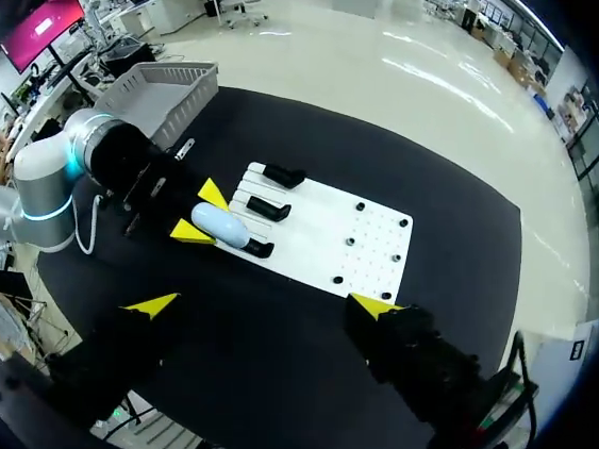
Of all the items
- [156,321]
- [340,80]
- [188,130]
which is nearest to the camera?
[156,321]

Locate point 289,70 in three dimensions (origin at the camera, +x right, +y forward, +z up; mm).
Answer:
(-42, 1593, 1306)

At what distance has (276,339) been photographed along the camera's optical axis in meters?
0.29

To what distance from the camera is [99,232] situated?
32.2 cm

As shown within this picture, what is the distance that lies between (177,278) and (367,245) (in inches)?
11.80

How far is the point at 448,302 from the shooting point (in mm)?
309

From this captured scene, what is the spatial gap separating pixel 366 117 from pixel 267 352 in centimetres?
156.8

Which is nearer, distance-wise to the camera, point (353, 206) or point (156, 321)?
point (156, 321)

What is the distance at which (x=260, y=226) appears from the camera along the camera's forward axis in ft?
1.11

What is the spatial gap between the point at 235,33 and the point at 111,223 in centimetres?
282.9

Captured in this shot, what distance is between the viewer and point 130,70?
40.0cm

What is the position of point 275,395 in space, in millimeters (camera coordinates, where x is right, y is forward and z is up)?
(-27, 258, -250)

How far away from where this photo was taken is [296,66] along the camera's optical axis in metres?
1.62

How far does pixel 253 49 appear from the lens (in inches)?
68.27

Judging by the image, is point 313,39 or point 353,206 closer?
point 353,206

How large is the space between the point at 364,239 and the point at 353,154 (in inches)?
6.27

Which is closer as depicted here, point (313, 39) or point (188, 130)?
point (188, 130)

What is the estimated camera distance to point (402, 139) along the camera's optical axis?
412 millimetres

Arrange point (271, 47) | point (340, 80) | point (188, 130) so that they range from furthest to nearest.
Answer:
point (271, 47)
point (340, 80)
point (188, 130)

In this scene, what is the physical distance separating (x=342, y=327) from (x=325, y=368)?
0.07 metres

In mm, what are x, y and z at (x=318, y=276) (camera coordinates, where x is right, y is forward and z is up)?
(28, 317, -74)

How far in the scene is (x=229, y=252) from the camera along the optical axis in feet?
1.07

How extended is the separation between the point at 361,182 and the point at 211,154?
27.6cm
